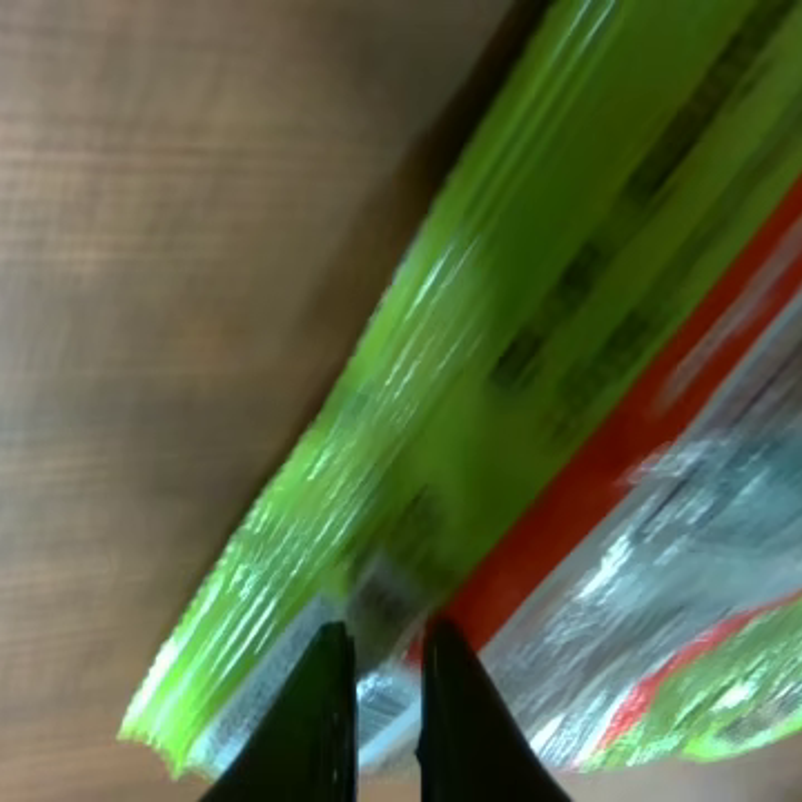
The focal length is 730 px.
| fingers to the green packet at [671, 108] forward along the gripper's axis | 0.3 inches |
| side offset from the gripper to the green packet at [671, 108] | Right: 1.1 inches |
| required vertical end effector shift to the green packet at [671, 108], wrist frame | Up: 2.6 inches |
